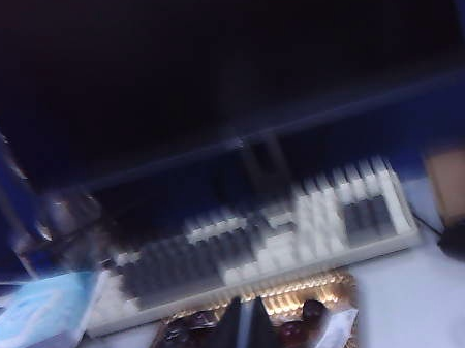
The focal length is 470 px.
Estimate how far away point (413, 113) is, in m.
0.690
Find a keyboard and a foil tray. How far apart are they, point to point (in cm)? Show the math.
Keyboard: at (344, 217), depth ≈ 60.3 cm
Foil tray: at (333, 286), depth ≈ 52.8 cm
Offset across the image ≈ 6.5 cm
Depth offset = 60.3 − 52.8 = 7.5 cm
Distance = √(offset across the image² + depth offset²) = √(6.5² + 7.5²) = 9.9 cm
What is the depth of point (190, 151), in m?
0.618
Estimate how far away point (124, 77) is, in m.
0.593
